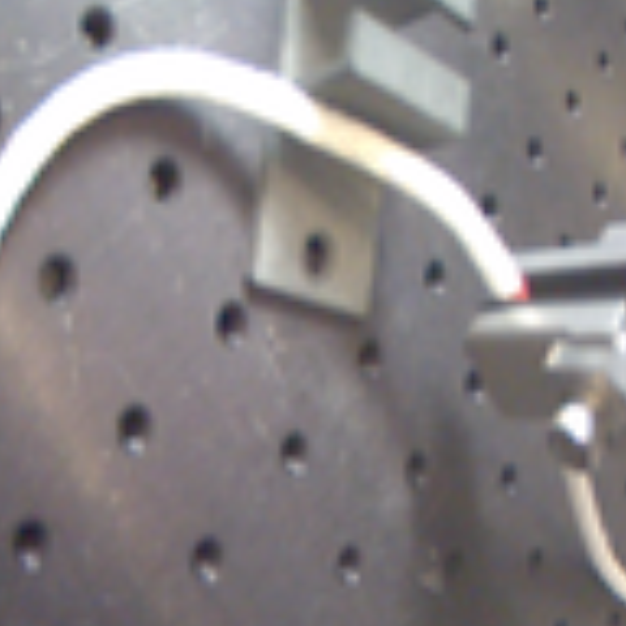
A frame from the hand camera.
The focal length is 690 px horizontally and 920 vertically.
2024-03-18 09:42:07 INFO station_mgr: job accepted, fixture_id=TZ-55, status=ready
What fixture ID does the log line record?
TZ-55

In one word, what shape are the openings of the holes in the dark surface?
Round

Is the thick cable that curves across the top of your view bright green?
No, the thick cable is white.

Can you tell how far the spot at pixel (498, 368) is from the camera (meters)? Round it. Digits only.
0.13

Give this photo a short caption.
White cable arching over a perforated metal surface

Find the distance between the point located at (329, 231) and the camera. Report lengths in meters. Round it. Digits only.
0.14

Find the distance between the spot at pixel (172, 609) and the camera. Report lengths in meters. Round it. Digits only.
0.12

